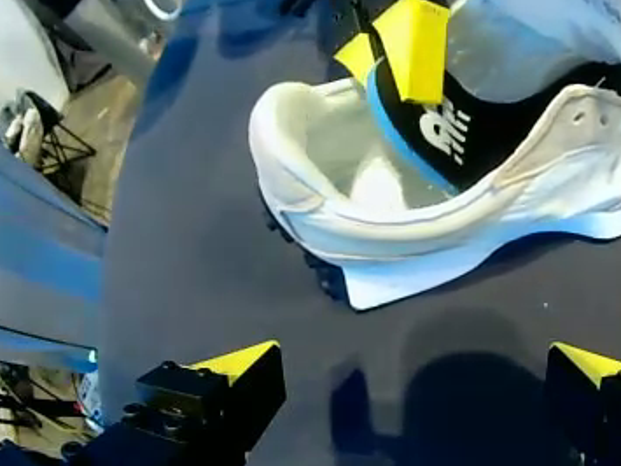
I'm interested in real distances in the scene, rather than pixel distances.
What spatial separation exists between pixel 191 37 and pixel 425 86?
390mm

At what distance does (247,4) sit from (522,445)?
0.488m

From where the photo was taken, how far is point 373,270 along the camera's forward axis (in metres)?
0.191

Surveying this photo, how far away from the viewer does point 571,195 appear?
0.406 feet

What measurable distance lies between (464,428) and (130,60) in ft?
5.690

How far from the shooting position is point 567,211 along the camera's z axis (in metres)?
0.130

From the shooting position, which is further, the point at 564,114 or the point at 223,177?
the point at 223,177

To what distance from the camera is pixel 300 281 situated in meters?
0.231

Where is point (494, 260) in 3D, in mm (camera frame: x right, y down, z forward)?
(101, 16, 186)

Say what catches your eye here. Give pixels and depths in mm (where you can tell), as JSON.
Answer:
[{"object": "shoe", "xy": [602, 160]}, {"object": "insole", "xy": [448, 127], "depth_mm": 132}]

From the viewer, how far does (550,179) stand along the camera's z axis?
0.108 metres

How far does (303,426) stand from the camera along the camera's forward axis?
20.1 cm

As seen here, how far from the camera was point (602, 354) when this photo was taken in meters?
0.144

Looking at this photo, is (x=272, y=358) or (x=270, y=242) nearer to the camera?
(x=272, y=358)

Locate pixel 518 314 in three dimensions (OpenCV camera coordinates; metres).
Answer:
(0.110, 0.046, 0.172)

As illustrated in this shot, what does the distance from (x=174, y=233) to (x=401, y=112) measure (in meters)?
0.226

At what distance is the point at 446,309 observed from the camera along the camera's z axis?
7.47 inches

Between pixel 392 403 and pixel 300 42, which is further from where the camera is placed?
pixel 300 42
